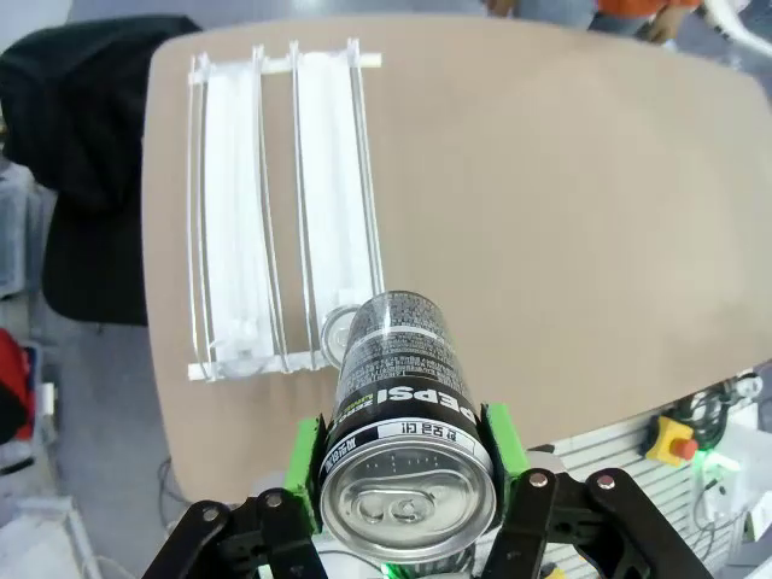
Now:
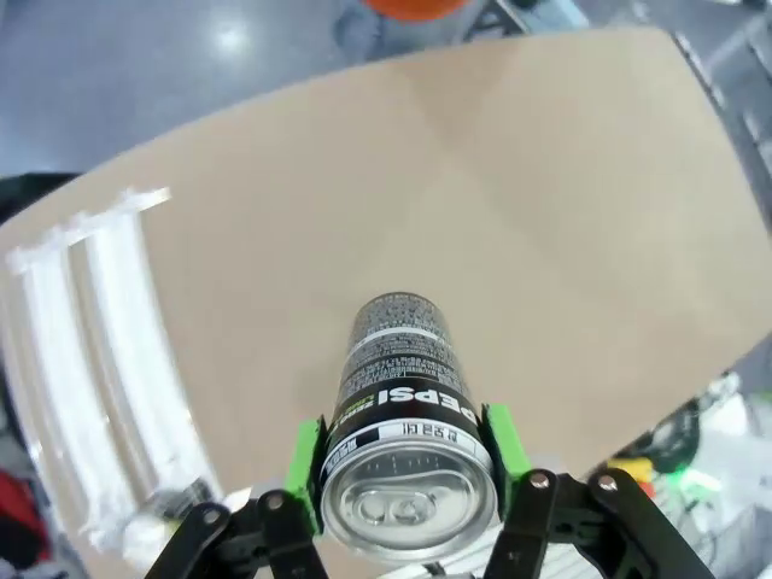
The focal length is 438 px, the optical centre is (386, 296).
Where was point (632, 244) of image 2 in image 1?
[720, 236]
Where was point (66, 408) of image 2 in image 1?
[223, 219]
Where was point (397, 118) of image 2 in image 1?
[582, 81]
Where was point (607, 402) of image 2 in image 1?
[688, 350]
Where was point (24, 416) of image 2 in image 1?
[156, 220]
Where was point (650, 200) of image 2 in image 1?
[735, 210]
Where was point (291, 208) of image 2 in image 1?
[499, 112]
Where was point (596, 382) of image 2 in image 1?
[684, 331]
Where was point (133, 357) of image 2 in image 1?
[327, 186]
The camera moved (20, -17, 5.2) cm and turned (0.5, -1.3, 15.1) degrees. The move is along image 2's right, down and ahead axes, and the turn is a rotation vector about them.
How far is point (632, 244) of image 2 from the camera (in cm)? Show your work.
Match in image 1: (720, 236)
Lens distortion: too large to triangulate
Depth by eye ≈ 51.5 cm
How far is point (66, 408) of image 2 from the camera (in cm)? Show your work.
Match in image 1: (223, 219)
Lens distortion: too large to triangulate
Depth by eye ≈ 42.2 cm
